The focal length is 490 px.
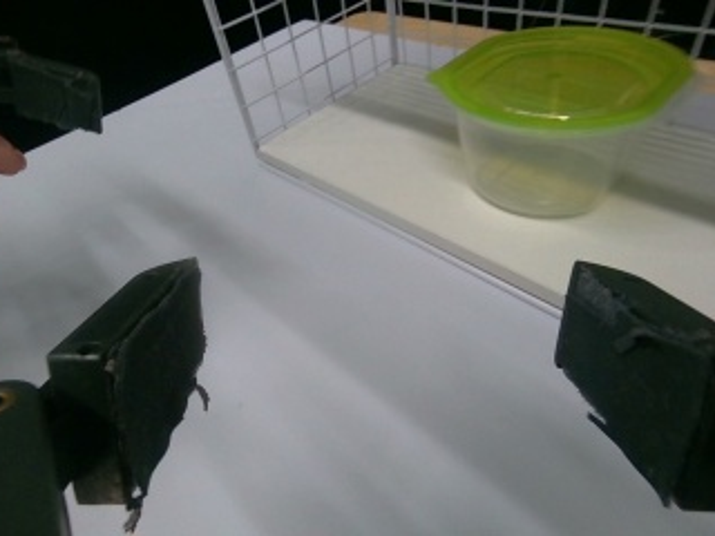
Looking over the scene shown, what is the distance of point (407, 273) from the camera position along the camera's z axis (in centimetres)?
25.8

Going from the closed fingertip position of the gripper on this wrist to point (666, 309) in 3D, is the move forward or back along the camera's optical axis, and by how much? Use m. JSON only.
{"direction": "back", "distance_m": 0.032}

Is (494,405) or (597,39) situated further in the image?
(597,39)

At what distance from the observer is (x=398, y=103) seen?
0.361 meters

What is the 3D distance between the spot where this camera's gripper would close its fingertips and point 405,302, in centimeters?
13.3

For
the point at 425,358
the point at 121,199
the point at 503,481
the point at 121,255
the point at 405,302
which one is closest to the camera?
the point at 503,481

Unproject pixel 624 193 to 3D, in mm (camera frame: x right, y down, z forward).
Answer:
(137, -39, 257)

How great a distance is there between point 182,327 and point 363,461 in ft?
0.429

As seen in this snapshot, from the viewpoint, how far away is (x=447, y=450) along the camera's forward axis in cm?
18.9

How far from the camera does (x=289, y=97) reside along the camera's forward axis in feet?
1.414

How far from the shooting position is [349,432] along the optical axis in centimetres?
19.9

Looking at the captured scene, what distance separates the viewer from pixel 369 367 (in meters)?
0.220

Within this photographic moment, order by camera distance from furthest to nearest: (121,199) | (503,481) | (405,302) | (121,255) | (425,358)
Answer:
1. (121,199)
2. (121,255)
3. (405,302)
4. (425,358)
5. (503,481)

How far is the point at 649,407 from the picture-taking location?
78mm

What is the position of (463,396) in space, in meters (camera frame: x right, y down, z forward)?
(0.044, 0.053, 0.204)

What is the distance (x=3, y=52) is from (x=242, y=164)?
0.604 ft

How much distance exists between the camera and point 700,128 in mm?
287

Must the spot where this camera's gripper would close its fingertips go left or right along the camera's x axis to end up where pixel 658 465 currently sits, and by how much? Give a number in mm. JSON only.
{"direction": "right", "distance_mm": 43}

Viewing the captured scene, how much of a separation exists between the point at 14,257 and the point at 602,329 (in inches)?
14.08

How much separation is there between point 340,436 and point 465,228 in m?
0.124

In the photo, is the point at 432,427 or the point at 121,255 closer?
the point at 432,427

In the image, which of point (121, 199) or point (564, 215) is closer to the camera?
point (564, 215)

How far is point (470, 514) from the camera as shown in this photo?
0.563ft

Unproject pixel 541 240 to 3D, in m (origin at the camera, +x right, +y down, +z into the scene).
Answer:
(0.090, -0.014, 0.242)

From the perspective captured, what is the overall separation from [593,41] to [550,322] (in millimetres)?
148

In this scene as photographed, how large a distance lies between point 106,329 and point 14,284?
29.2cm

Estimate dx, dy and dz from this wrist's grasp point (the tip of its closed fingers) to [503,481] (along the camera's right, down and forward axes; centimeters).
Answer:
(5.0, 6.9, 6.5)
